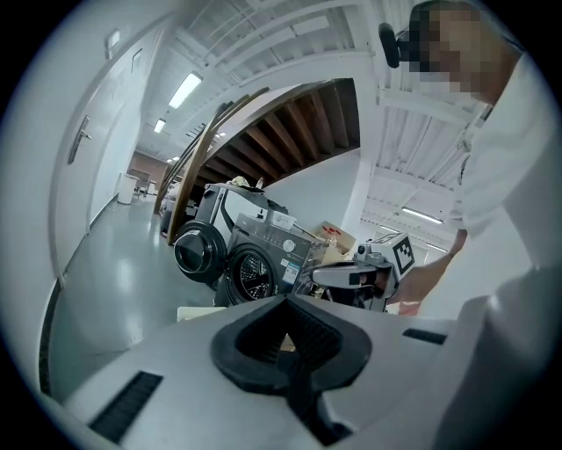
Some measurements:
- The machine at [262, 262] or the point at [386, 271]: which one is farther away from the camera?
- The machine at [262, 262].
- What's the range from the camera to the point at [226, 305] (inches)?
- 35.3 in.
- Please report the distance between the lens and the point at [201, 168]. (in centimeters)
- 173.3 cm.
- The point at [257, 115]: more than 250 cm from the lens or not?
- No.
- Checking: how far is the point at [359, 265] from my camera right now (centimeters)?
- 19.9 cm.
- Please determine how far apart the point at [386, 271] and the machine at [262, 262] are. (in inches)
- 26.5 in.
